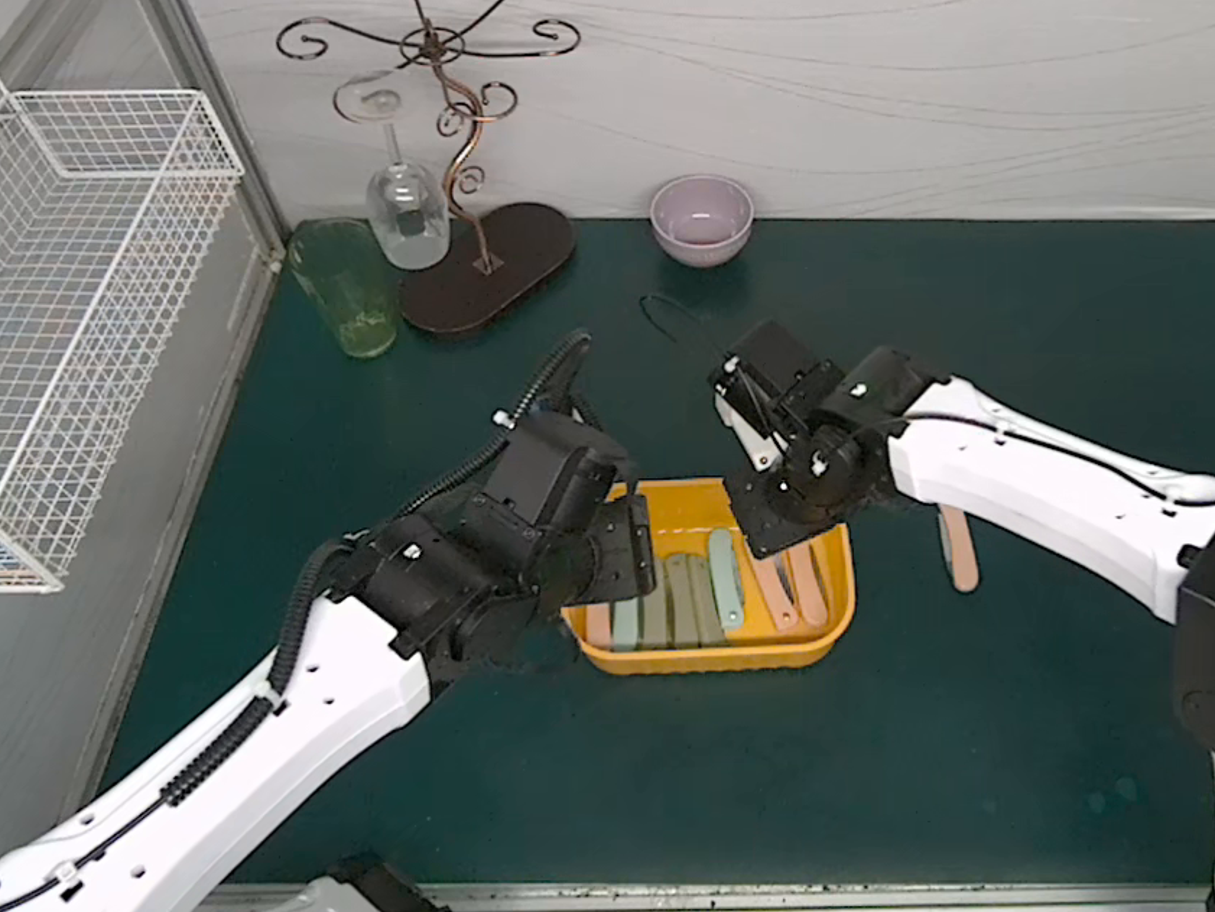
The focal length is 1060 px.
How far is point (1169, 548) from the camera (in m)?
0.506
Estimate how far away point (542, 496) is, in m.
0.578
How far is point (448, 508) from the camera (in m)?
0.600
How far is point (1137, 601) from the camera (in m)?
0.543
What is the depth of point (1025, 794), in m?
0.840
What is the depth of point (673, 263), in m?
1.178
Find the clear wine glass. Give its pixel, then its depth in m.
(421, 236), 0.943 m
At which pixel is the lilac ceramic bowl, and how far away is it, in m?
(698, 223), 1.208 m
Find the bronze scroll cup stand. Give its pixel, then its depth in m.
(493, 270), 1.179 m
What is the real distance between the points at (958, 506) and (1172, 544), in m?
0.127
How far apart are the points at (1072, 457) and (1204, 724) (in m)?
0.147
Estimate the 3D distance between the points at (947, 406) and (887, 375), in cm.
4.7
